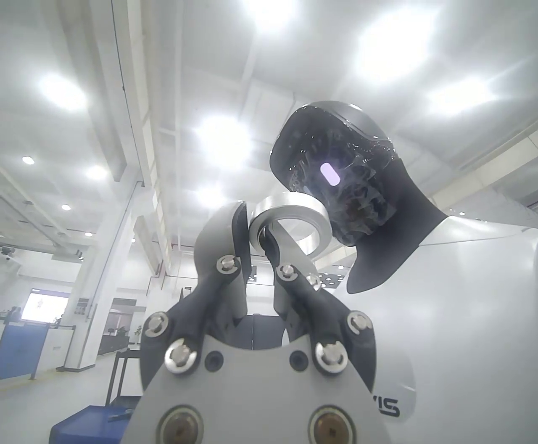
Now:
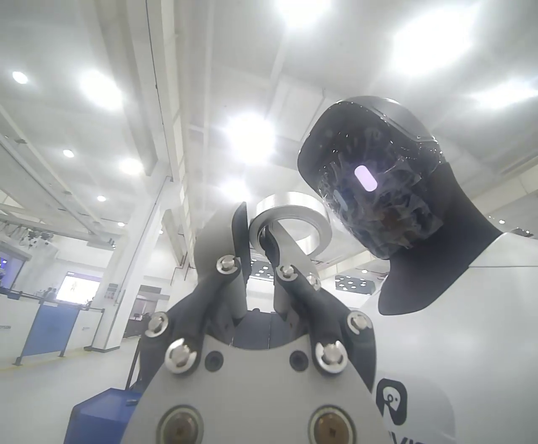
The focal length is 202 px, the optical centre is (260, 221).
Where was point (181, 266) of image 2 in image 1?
[157, 275]
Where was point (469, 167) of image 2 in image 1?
[429, 165]
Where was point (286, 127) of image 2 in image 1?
[259, 130]
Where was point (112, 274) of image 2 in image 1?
[81, 288]
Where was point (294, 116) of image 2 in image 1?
[266, 119]
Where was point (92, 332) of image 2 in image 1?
[64, 351]
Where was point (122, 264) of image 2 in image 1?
[92, 276]
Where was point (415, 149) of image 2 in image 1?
[370, 147]
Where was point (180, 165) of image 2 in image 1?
[152, 170]
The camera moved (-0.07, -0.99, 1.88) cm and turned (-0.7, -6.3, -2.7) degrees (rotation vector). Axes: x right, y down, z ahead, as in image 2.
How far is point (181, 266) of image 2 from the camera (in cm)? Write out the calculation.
Same point in image 1: (157, 275)
Lens distortion: small
With the camera's turn undone = (157, 275) rotated by (0.7, 6.3, 2.7) degrees = (182, 266)
Parallax in x = 182 - 181 = 1 px, too small to triangulate
Estimated depth: about 764.7 cm
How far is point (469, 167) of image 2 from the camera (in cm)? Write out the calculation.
Same point in image 1: (429, 165)
Lens distortion: too large to triangulate
Estimated depth: about 494.8 cm
